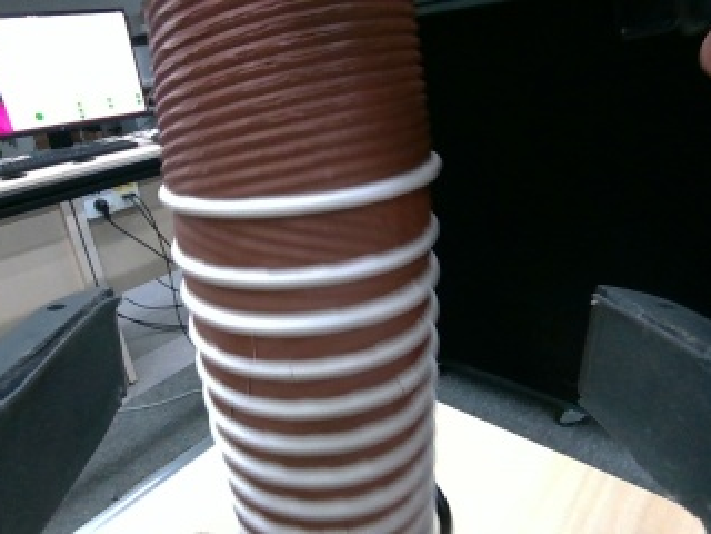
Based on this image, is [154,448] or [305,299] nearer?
[305,299]

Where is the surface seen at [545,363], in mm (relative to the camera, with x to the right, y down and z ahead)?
(492, 252, 1300)

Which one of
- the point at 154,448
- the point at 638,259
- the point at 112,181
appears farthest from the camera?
the point at 154,448

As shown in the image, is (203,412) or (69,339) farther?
(203,412)

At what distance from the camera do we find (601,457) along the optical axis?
48.66 inches

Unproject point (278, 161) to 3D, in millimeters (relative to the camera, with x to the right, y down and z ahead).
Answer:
(-19, -26, 117)

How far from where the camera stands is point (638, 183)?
1.000 metres

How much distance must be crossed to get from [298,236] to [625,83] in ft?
3.424

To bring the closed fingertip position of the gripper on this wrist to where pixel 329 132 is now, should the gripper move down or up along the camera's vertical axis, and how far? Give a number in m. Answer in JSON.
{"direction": "up", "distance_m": 0.040}

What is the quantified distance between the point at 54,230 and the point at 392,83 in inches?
57.75

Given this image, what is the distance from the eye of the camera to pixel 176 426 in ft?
4.660

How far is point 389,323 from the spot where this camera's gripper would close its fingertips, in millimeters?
28

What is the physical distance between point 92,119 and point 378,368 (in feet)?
5.862

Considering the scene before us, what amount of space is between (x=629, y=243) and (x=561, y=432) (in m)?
0.551

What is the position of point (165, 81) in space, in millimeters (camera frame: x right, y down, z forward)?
(-51, -50, 125)

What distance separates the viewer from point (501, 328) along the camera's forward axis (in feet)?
4.404

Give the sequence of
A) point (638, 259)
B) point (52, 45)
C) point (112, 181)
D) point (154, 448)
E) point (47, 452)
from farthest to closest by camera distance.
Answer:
point (52, 45)
point (154, 448)
point (638, 259)
point (112, 181)
point (47, 452)

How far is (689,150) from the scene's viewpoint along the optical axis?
928 mm

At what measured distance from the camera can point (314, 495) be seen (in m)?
0.155

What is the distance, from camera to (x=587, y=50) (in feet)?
3.218

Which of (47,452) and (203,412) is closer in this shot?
(47,452)

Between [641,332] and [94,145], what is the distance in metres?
1.821

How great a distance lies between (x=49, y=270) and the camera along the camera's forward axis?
1320 millimetres

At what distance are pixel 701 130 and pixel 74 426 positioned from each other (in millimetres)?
1097

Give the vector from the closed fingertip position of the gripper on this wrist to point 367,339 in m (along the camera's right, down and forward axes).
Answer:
(0.004, 0.013, 0.022)

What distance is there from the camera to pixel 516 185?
1168mm

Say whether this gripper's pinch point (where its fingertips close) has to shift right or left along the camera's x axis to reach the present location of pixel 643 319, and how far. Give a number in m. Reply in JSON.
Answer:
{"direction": "right", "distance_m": 0.045}
